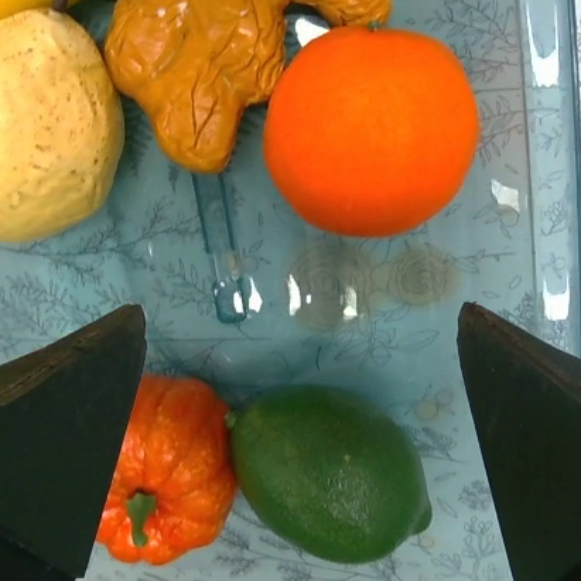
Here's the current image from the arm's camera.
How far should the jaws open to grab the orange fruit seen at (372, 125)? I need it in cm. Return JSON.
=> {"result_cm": 7.1}
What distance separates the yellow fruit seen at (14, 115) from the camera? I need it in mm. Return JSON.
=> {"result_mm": 179}
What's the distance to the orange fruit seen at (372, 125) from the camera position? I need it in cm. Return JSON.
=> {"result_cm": 16.7}
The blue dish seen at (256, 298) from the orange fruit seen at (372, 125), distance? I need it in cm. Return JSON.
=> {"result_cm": 11.9}
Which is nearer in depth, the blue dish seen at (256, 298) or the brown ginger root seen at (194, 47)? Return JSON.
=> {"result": "brown ginger root"}
